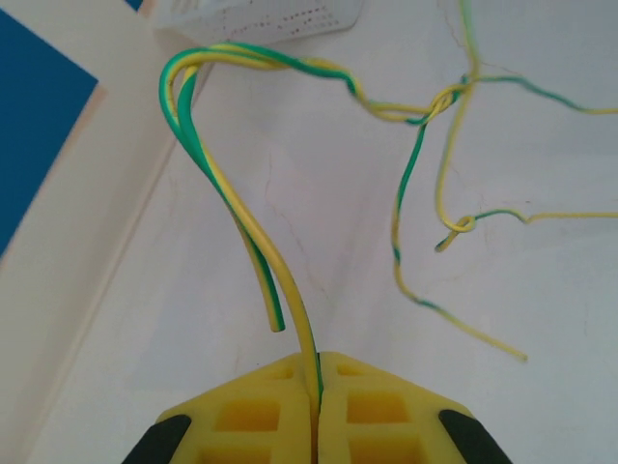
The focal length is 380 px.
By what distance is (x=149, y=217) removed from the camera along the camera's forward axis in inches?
22.16

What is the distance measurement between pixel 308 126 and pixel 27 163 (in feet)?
1.183

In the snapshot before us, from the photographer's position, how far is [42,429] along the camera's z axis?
1.647ft

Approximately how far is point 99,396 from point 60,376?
10.9cm

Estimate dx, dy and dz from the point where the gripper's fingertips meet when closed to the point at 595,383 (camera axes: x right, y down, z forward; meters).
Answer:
(0.175, 0.059, 0.139)

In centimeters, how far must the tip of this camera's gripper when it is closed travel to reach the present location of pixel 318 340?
25.7

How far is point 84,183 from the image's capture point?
534 millimetres

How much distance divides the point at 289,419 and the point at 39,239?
22.15 inches

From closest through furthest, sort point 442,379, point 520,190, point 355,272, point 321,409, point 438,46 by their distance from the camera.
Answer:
point 321,409 → point 442,379 → point 520,190 → point 355,272 → point 438,46

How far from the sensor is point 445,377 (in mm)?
277

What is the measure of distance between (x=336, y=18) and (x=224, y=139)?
21.6 cm

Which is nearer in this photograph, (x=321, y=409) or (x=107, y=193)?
(x=321, y=409)

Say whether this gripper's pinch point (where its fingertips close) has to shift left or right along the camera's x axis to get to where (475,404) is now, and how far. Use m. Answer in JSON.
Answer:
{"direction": "right", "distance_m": 0.113}

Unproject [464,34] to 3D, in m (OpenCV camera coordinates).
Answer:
(0.161, -0.204, 0.389)

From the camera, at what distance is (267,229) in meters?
0.427

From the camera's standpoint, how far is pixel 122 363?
468mm

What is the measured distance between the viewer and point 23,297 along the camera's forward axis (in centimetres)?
49.2

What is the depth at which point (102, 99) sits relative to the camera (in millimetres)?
539

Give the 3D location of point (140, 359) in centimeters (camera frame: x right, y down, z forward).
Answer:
(-20.3, 15.3, 45.4)

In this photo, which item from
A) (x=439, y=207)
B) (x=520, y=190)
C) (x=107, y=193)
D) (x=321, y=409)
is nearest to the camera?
(x=321, y=409)

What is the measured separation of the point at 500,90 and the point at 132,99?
50.5cm

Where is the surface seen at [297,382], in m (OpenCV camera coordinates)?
(-0.002, 0.030, 0.075)

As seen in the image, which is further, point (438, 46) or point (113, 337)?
point (113, 337)

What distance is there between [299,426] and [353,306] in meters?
0.281

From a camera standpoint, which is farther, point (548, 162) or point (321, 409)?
point (548, 162)

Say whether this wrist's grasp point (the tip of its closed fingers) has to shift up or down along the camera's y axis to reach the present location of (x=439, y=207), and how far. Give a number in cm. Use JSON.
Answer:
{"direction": "up", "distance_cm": 5.6}

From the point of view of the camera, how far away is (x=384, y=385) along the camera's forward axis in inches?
2.87
